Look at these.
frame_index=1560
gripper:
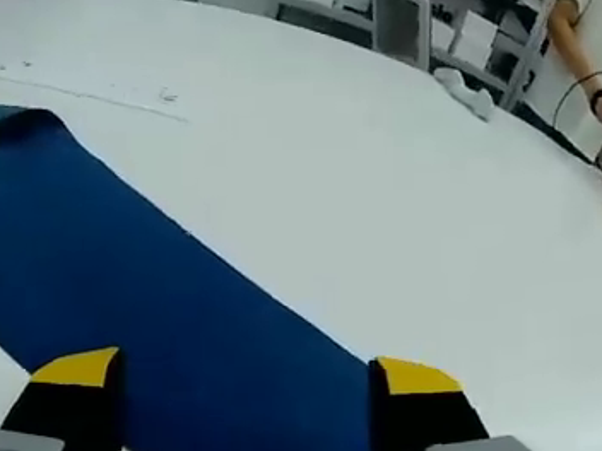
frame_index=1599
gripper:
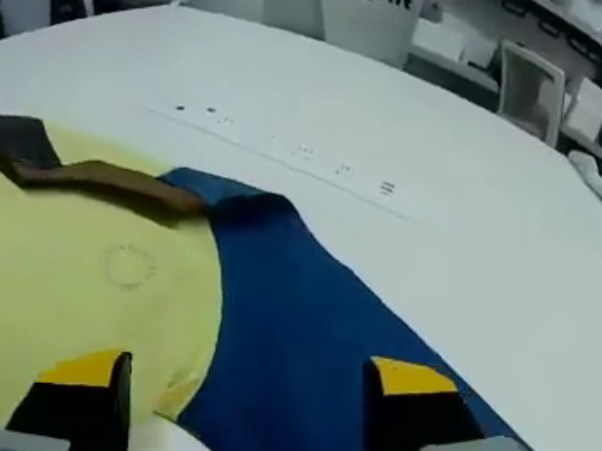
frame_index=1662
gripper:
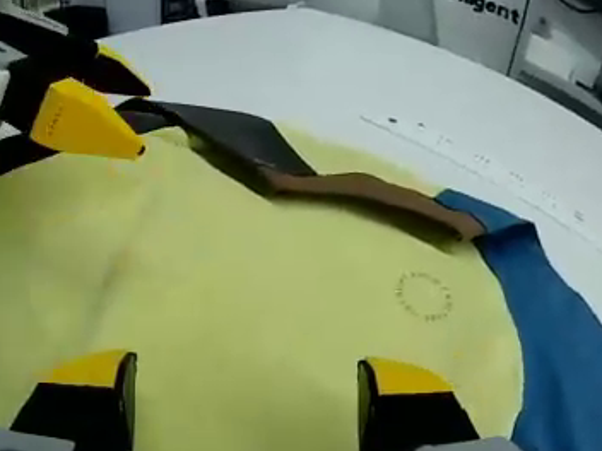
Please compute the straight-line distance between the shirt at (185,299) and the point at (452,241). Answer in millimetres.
167

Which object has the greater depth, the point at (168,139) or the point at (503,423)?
point at (168,139)

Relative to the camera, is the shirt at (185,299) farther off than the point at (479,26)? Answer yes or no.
No.

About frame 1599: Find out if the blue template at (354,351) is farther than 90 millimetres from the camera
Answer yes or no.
Yes.

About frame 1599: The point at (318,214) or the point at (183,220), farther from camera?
point at (318,214)

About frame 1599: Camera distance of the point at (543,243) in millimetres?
361

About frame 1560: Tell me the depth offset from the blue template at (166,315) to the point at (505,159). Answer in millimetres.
370

